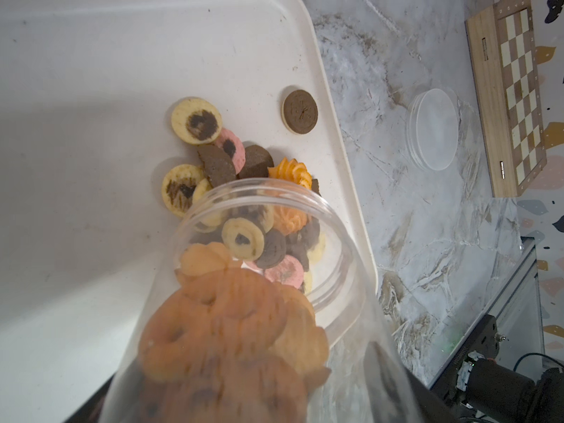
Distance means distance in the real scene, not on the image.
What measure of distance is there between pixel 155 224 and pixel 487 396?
0.434 metres

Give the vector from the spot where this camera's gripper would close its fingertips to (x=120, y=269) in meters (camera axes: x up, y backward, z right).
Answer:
(0.023, -0.036, -0.086)

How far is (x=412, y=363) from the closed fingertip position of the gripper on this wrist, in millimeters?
285

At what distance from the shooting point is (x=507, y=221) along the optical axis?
42.8 centimetres

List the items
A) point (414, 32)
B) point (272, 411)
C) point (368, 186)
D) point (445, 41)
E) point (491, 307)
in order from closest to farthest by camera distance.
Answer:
point (272, 411) < point (368, 186) < point (414, 32) < point (445, 41) < point (491, 307)

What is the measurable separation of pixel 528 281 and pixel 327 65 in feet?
1.842

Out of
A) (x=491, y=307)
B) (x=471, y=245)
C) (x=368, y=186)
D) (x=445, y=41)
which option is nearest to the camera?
(x=368, y=186)

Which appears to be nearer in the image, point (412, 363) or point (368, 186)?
point (368, 186)

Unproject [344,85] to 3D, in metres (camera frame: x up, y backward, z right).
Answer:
(0.107, -0.225, 0.055)

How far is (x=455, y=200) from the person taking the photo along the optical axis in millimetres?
336

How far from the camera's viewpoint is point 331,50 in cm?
21.6

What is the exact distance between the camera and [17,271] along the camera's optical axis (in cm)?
10.5

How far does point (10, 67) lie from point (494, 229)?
555 millimetres

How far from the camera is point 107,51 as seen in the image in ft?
0.410

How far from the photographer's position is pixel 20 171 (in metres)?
0.106

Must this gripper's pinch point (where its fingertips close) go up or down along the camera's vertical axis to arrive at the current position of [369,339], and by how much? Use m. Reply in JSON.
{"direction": "up", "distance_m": 0.020}

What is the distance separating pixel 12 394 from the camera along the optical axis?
104 millimetres

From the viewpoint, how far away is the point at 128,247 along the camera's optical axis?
0.429ft

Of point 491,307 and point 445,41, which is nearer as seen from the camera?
point 445,41

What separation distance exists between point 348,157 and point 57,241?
220 millimetres

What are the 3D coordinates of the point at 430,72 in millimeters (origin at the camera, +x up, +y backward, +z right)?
(152, -298, 172)

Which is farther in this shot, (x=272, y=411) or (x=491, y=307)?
(x=491, y=307)

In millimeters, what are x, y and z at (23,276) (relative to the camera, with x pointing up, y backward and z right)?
(-30, -106, -129)

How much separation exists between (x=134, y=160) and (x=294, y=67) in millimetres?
136

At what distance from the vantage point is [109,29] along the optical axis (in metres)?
0.125

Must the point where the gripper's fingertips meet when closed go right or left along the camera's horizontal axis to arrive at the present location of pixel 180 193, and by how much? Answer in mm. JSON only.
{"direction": "left", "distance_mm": 53}

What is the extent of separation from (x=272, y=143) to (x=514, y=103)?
36.9 cm
